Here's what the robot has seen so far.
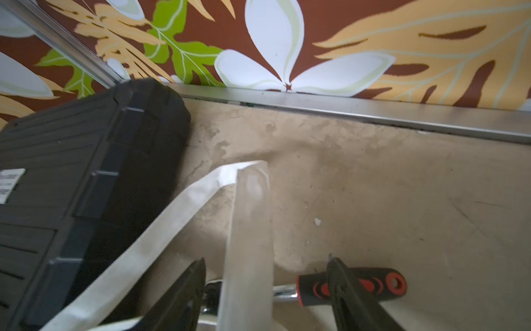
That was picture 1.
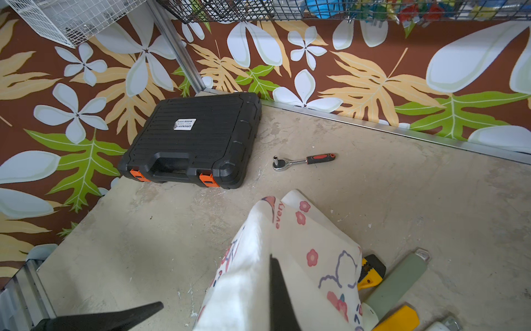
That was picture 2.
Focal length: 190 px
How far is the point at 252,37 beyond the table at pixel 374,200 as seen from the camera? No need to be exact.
approximately 123 mm
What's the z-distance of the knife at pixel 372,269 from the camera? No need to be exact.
approximately 317 mm
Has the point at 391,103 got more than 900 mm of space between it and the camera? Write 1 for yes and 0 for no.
0
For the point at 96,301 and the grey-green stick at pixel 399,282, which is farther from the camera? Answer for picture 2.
the point at 96,301
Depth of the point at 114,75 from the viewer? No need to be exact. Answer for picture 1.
approximately 451 mm
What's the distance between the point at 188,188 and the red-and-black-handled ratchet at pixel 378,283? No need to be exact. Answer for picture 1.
approximately 164 mm
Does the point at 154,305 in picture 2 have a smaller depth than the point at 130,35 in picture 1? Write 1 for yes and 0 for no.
1
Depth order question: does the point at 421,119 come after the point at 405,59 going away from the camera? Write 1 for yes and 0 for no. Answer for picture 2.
1
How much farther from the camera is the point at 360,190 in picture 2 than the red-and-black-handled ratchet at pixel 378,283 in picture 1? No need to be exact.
283 mm
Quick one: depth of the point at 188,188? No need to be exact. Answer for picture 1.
approximately 179 mm
